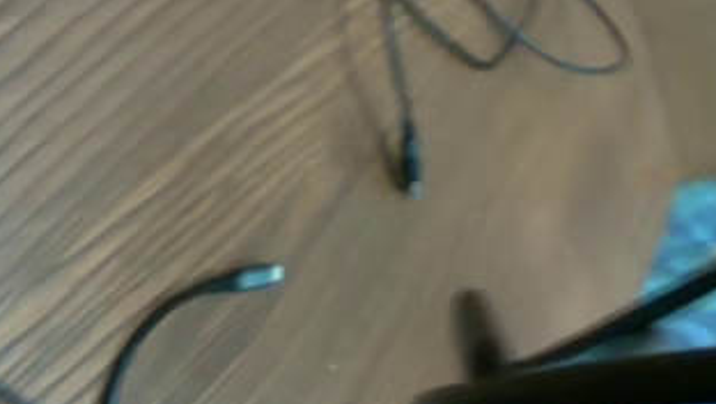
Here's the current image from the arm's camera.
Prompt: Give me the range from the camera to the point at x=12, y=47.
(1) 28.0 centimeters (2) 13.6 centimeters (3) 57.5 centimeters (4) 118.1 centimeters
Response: 1

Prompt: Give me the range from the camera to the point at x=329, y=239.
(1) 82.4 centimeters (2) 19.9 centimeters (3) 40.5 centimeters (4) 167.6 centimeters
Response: 3

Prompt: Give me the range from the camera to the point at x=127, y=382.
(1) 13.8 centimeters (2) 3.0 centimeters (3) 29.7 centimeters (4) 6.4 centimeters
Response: 3

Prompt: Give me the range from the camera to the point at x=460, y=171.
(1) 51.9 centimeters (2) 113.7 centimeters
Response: 1

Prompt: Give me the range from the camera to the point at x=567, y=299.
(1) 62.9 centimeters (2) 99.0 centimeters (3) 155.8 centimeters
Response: 1

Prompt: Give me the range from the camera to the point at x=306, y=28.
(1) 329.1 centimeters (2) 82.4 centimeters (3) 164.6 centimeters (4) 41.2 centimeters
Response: 4

